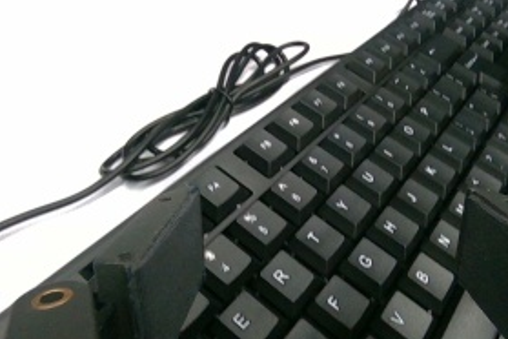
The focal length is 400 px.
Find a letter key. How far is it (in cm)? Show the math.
Pixel: (339, 243)
Opposite edges: (299, 230), (338, 259)
Size in the image = sqrt((338 - 299)^2 + (259 - 230)^2) = 49 px
Actual size: about 1.7 cm
Distance = focal length * actual size / size in the image = 400 * 1.7 / 49 = 13.9 cm
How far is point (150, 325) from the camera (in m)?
0.068
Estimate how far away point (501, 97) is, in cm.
21.3
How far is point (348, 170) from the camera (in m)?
0.165
